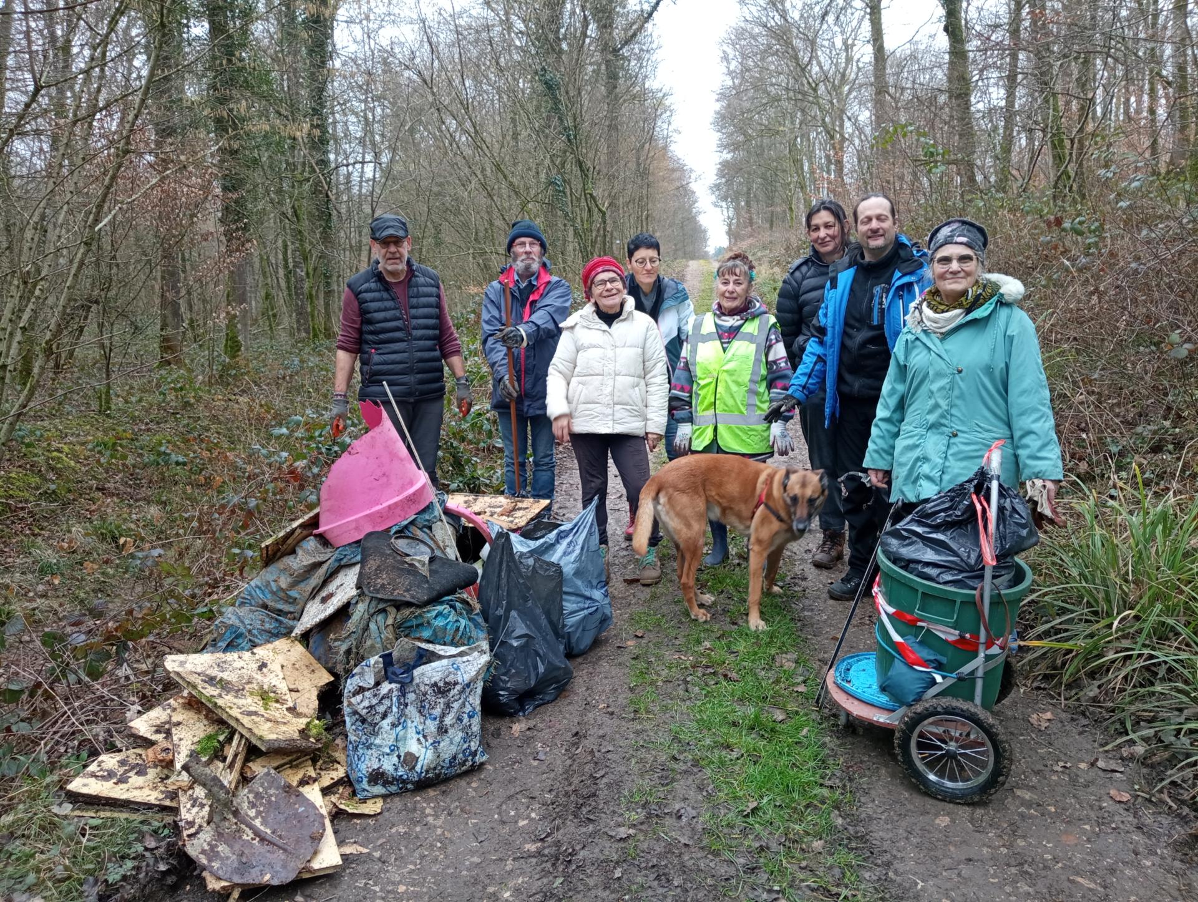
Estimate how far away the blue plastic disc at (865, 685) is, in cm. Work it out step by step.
Edges: (864, 652), (891, 711)
Actual size ≈ 30.0 cm
Size in pixels = √((891 − 864)² + (711 − 652)²) = 65 px
Focal length ≈ 710 px
Depth = focal length × actual size / size in pixels = 710 × 30.0 / 65 = 327.7 cm
